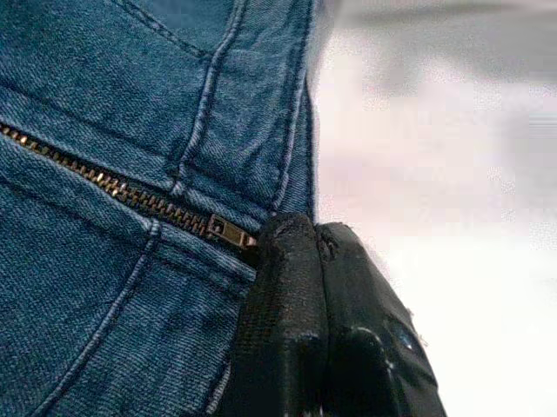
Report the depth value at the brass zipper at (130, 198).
9.7 centimeters

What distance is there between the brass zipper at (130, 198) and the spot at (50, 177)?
2.0 centimeters

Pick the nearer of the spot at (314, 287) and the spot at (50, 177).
the spot at (314, 287)

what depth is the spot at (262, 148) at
11.3 centimeters

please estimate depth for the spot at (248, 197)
10.5 centimeters

